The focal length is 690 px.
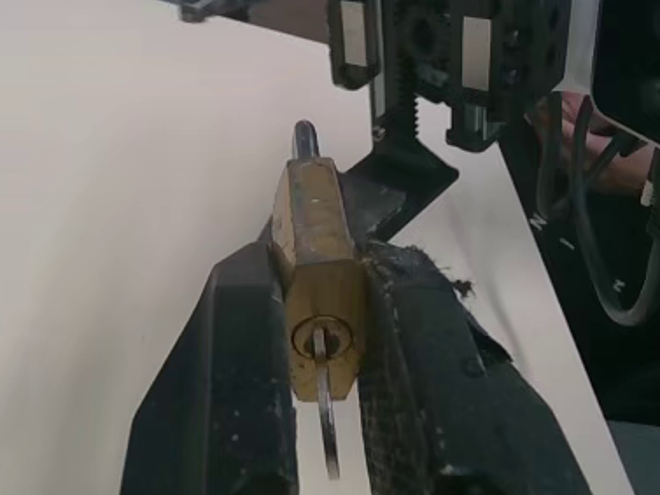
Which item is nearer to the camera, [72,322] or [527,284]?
[72,322]

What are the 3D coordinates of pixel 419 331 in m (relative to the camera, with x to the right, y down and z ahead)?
(0.009, 0.009, 0.073)

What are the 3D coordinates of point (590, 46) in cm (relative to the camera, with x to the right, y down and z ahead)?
(6.4, -5.0, 17.4)

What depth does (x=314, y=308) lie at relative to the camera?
89mm

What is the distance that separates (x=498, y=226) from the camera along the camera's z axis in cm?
38.5

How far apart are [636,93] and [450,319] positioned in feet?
0.38

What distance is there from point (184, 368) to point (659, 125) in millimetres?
136

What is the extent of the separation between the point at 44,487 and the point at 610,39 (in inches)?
7.46

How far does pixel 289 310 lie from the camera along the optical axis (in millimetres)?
89

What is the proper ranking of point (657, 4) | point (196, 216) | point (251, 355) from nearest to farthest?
1. point (251, 355)
2. point (657, 4)
3. point (196, 216)

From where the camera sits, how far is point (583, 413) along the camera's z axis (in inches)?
11.82

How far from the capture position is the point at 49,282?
0.25 meters

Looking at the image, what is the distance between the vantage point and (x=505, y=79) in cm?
17.4

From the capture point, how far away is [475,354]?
73 mm

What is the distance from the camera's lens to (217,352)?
7.1 cm

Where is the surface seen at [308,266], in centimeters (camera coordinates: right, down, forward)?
(-0.3, 0.2, 8.8)

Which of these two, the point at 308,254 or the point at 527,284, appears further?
the point at 527,284

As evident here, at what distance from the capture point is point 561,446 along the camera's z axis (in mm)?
68

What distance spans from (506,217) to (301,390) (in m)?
0.31

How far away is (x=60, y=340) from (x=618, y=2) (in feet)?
0.64

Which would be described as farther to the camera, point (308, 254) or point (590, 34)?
point (590, 34)

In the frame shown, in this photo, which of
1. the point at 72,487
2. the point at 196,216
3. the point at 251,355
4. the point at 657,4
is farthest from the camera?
the point at 196,216
